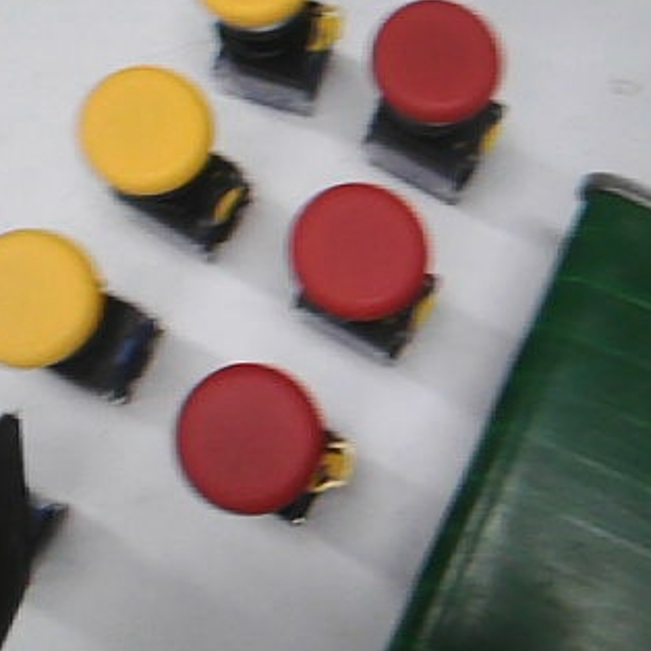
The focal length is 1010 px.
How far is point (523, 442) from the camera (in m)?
0.26
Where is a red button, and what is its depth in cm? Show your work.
Position in the image: (251, 438)
Edges: (250, 363), (250, 513)
Size in pixels = 513 - 363 = 150 px
Physical size ~ 3.7 cm
Distance from the camera = focal length * physical size / size in pixels = 1010 * 3.7 / 150 = 24.9 cm
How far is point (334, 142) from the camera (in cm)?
35.6
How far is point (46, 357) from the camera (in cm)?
26.2
